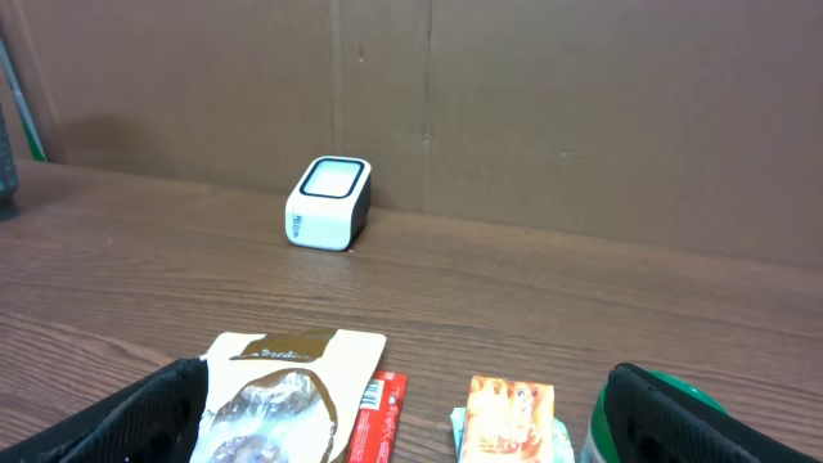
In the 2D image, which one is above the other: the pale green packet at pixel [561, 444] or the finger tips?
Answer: The finger tips appear above the pale green packet at pixel [561, 444] in the 2D image.
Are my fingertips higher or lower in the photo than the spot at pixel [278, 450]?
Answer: In the photo, the fingertips appear higher than the spot at pixel [278, 450].
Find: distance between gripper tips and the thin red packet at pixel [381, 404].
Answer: 22.7 cm from the fingertips.
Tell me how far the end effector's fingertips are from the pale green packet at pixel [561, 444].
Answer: I'd put it at 18.6 cm.
